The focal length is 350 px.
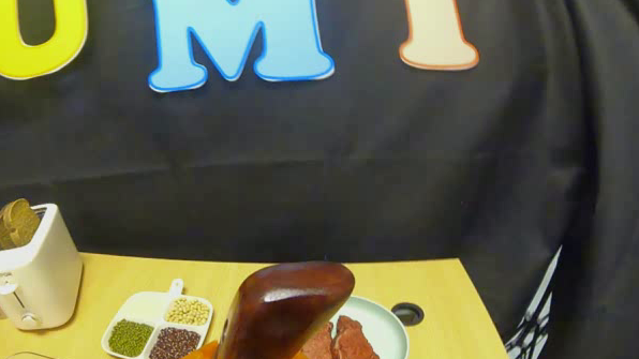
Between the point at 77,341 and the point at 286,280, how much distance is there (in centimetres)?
54.5

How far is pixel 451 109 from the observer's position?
25.91 inches

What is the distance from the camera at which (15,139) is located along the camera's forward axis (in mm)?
537

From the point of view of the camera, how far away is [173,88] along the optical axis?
591 millimetres

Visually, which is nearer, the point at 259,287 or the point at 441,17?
the point at 259,287

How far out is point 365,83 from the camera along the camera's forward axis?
24.87 inches

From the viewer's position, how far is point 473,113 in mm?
660

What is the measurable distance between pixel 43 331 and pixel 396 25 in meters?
0.90

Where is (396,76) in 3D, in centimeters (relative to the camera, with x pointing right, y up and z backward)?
(15.6, 22.4, -63.2)

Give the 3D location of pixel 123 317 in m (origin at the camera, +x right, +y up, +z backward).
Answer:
(-0.302, -0.252, -0.441)

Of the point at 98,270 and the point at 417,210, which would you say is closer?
the point at 98,270

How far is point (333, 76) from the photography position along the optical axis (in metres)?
0.62

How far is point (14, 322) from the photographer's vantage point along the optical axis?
34.4 cm

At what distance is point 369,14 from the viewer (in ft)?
1.92

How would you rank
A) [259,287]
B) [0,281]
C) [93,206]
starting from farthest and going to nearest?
[93,206], [0,281], [259,287]

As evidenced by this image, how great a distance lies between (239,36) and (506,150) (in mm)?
603

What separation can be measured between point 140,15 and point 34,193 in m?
0.53

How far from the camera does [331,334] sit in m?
0.45

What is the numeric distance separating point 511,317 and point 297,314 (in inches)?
37.43

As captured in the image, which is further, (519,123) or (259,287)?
(519,123)

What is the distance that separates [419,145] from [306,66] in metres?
0.28

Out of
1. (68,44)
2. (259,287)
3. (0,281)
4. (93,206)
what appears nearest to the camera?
(259,287)

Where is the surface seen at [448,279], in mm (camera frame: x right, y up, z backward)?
(248, -199, -582)
